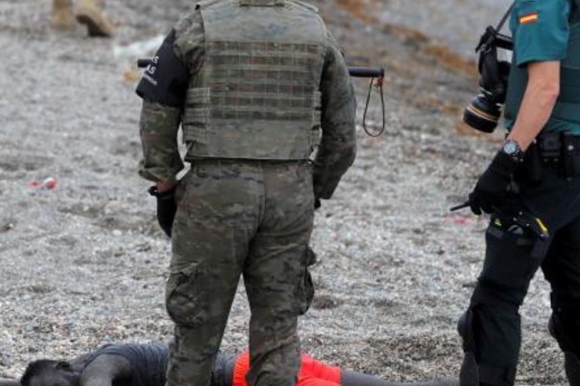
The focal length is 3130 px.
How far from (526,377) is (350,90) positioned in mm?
3330

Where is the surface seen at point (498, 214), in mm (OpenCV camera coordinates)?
(695, 73, 10493)

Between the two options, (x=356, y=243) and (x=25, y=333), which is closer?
(x=25, y=333)

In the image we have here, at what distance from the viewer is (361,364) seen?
536 inches

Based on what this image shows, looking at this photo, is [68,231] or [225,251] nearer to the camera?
[225,251]

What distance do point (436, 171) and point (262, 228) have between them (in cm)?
982

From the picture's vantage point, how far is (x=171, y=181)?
1039cm

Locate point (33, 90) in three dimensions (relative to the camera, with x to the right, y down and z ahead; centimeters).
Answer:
(-185, -74, 2260)

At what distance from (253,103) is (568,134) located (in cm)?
110

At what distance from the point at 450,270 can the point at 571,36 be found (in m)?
6.04

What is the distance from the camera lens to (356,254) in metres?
16.7

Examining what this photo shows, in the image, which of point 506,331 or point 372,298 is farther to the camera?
point 372,298

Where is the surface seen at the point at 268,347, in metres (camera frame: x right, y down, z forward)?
(-0.07, 0.52, 10.48)

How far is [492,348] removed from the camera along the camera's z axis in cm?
1062

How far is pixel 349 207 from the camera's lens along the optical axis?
60.6ft

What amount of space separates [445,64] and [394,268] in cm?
1022

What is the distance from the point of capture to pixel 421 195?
749 inches

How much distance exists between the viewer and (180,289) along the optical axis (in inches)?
405

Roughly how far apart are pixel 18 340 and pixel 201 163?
3873mm

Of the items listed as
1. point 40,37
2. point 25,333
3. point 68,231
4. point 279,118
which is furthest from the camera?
point 40,37

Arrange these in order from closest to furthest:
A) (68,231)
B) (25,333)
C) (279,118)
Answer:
(279,118) < (25,333) < (68,231)

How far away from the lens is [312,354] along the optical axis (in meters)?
13.8

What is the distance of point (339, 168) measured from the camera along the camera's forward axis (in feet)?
34.6
